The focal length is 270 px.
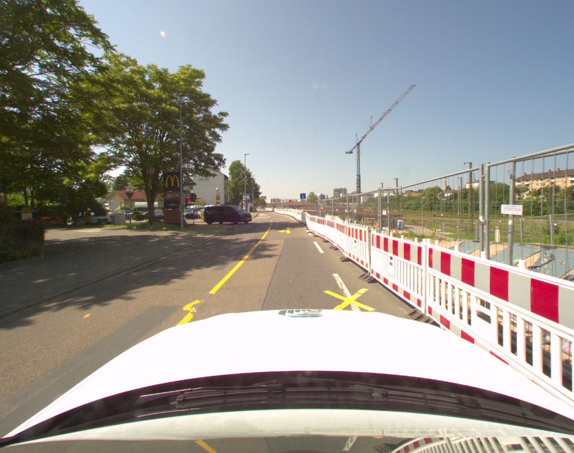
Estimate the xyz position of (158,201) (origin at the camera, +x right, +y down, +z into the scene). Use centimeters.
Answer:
(-1275, -252, 2718)

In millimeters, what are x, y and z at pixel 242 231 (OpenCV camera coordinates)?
(-3269, 306, 20203)

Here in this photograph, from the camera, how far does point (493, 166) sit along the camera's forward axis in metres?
2.75

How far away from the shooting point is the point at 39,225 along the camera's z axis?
8841mm

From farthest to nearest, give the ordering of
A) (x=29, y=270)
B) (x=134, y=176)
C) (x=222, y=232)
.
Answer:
(x=134, y=176)
(x=222, y=232)
(x=29, y=270)

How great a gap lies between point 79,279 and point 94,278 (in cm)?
27

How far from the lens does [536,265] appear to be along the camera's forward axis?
43.4ft

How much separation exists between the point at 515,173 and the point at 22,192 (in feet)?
49.4

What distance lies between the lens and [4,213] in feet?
28.0

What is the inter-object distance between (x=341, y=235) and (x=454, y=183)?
5336 mm

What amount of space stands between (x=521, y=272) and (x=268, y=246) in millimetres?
13733

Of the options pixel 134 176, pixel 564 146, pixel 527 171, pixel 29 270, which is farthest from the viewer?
pixel 134 176

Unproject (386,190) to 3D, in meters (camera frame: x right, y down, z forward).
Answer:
(2.23, -0.81, 5.92)

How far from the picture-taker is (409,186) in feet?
15.5

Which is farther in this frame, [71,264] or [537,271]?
[537,271]

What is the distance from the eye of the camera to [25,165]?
9.70 m

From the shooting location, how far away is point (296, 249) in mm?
9964

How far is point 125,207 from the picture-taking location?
6380 centimetres

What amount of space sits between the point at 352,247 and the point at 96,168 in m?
21.1

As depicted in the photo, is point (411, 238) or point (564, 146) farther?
point (411, 238)

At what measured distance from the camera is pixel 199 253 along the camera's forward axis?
10236mm

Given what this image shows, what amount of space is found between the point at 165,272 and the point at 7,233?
4.84m

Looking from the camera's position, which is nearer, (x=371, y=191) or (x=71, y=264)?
(x=371, y=191)
